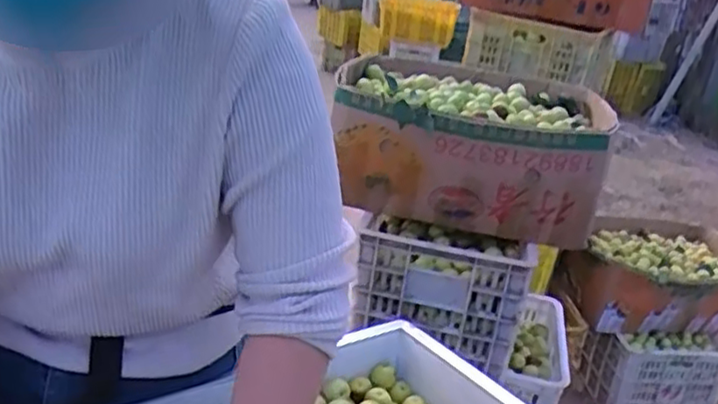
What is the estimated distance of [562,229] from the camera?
45.27 inches

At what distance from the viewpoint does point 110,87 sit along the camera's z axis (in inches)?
20.29

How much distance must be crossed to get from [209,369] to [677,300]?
4.959 feet

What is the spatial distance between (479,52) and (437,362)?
0.964 m

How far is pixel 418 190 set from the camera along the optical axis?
1.155 m

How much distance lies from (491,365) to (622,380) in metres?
0.896

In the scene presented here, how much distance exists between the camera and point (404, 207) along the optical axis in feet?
3.919

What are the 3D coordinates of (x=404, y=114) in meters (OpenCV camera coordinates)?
(0.076, -0.145, 1.117)

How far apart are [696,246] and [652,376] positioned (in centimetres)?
44.6

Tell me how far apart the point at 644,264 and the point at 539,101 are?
2.747ft

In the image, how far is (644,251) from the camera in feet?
6.543

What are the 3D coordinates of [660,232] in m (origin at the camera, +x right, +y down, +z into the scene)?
(0.970, 0.097, 2.184)

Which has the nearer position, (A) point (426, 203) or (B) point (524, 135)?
(B) point (524, 135)

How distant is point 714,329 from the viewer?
6.413 feet

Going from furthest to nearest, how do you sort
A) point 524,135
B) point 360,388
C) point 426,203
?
point 426,203
point 524,135
point 360,388

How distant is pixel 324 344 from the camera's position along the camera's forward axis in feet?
1.968

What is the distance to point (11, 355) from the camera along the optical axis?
66.5 centimetres

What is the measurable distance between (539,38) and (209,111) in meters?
1.267

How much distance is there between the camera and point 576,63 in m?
1.596

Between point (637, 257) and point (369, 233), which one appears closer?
point (369, 233)

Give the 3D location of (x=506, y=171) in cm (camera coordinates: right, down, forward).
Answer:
(24.1, -4.9, 110.9)

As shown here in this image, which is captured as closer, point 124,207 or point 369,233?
point 124,207

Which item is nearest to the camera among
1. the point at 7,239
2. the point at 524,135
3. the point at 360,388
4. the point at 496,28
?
the point at 7,239
